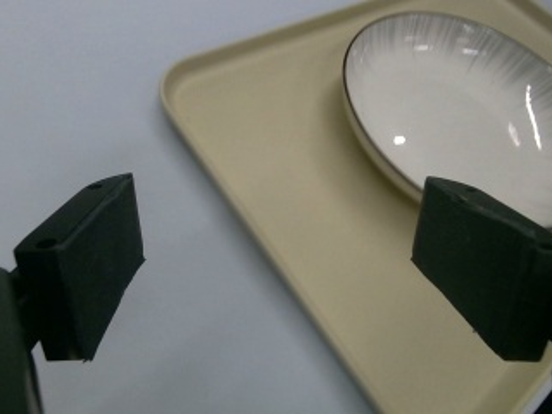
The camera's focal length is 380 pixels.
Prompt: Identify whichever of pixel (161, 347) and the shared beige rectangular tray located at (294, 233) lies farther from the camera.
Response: The shared beige rectangular tray located at (294, 233)

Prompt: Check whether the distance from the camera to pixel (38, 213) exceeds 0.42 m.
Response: No

